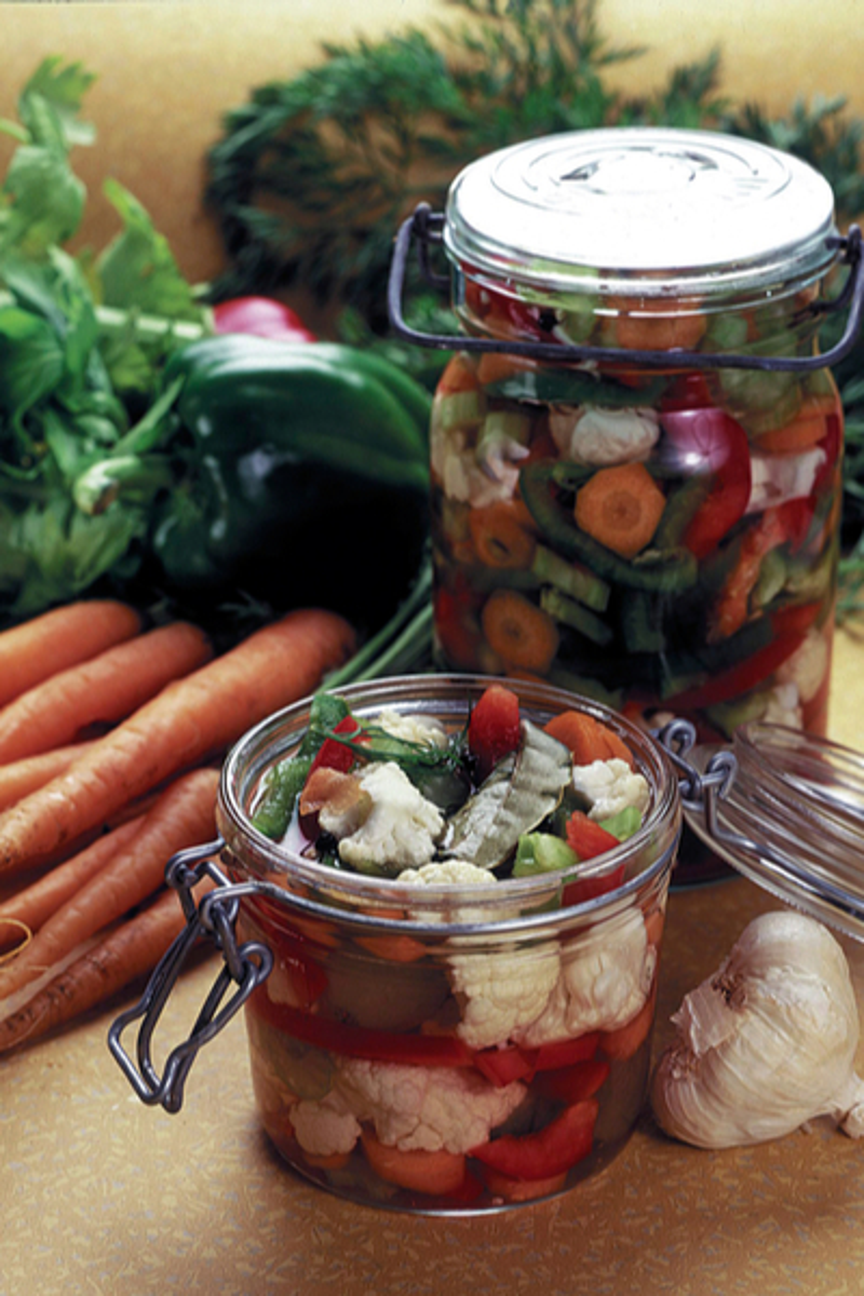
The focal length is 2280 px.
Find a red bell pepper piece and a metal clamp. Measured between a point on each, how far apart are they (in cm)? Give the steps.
Red bell pepper piece: at (361, 1037), depth ~ 51.7 cm
Metal clamp: at (169, 968), depth ~ 52.9 cm
Offset in the image plane ~ 4.7 cm
Depth offset = 52.9 - 51.7 = 1.2 cm
Total distance = sqrt(offset in the image plane**2 + depth offset**2) = sqrt(4.7**2 + 1.2**2) = 4.9 cm
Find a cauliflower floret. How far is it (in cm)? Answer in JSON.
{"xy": [426, 1104], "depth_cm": 51.5}
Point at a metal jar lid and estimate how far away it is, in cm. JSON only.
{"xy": [642, 214], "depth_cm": 60.8}
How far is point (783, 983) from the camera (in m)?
0.545
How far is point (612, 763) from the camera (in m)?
0.547
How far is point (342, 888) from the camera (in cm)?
51.1
